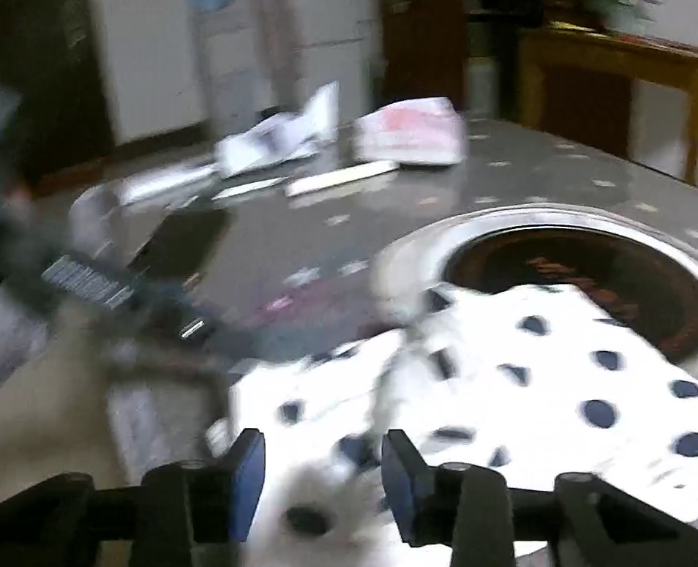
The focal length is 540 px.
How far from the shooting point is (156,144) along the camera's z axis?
3.500 metres

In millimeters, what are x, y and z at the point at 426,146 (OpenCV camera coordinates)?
(97, -170, 658)

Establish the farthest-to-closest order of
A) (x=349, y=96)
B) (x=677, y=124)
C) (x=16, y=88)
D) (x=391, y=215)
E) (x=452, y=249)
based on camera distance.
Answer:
(x=349, y=96)
(x=16, y=88)
(x=677, y=124)
(x=391, y=215)
(x=452, y=249)

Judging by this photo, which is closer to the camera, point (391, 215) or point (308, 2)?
point (391, 215)

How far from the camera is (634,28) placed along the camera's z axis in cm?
179.0

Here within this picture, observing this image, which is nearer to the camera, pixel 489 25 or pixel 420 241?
pixel 420 241

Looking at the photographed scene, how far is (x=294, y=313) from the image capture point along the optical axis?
430 millimetres

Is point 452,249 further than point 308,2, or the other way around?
point 308,2

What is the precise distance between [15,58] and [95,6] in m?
0.616

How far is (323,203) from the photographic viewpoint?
62.6 cm

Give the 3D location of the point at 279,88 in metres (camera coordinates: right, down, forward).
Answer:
(-0.469, -1.360, 3.600)

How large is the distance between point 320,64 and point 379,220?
3.181 metres

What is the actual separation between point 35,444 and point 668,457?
15.04 inches

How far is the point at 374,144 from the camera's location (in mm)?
675

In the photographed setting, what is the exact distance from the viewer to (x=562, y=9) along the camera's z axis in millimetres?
2553

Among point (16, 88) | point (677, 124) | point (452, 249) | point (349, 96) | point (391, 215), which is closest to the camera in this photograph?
point (452, 249)

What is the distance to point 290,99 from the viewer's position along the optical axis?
3.520m

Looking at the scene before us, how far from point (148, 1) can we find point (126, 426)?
11.747 feet

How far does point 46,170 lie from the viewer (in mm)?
3209

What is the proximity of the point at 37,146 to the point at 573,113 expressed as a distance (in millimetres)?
3293

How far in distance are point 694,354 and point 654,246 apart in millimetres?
180

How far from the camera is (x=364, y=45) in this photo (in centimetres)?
375.3

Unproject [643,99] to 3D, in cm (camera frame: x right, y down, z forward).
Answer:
(139.9, -88.1, 220.4)
